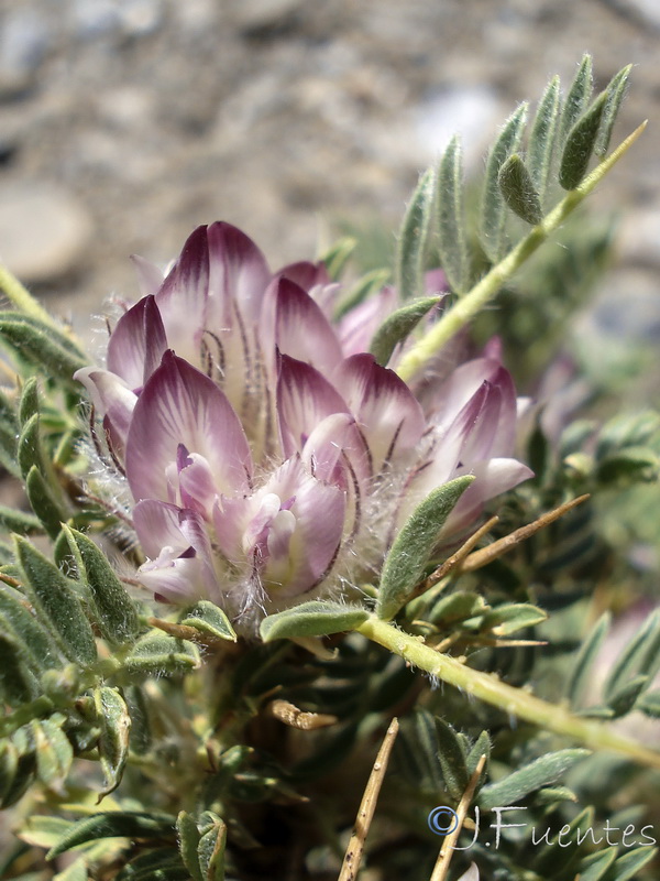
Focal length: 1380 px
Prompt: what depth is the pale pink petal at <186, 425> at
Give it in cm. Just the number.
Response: 10.9

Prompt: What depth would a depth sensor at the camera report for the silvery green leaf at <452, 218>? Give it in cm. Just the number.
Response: 12.3

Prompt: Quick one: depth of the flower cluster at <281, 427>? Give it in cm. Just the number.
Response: 11.1

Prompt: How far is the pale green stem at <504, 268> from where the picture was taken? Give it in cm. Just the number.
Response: 11.9

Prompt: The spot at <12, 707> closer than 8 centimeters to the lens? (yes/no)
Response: no

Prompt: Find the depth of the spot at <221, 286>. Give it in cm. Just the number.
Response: 11.9

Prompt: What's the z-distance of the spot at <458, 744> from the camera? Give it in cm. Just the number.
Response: 11.0

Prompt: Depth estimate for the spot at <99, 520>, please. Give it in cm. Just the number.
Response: 12.0

